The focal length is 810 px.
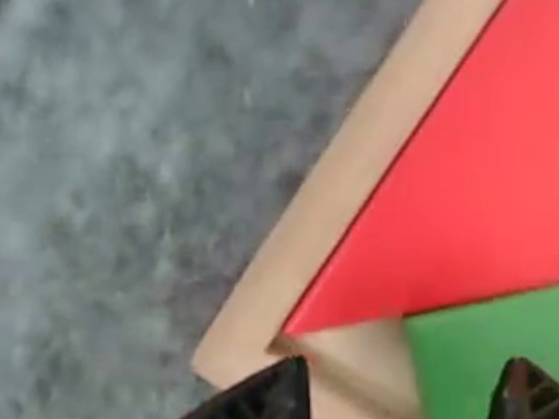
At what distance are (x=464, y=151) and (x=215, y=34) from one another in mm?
48

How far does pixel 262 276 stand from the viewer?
0.144m

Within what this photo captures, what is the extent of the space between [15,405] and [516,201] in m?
0.101

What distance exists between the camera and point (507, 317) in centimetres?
13.8

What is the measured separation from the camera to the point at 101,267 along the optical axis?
15.3cm

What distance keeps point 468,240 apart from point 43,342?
0.081 m

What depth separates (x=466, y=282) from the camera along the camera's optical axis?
0.454 ft

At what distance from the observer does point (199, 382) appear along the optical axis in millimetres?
156

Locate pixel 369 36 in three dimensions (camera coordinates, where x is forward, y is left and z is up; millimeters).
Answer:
(143, -16, 30)

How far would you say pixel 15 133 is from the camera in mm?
150

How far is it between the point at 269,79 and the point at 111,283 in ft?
0.156

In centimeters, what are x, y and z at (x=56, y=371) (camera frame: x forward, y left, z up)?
(15.7, 4.2, -3.1)

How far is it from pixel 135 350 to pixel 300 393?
1.86 inches

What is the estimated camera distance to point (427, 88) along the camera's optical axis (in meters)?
0.136

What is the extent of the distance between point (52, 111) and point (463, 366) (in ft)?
0.279

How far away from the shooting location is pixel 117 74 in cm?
14.7

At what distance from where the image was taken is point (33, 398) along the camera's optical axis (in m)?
0.158

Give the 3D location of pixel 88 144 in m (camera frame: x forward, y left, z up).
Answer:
(0.149, 0.034, 0.012)
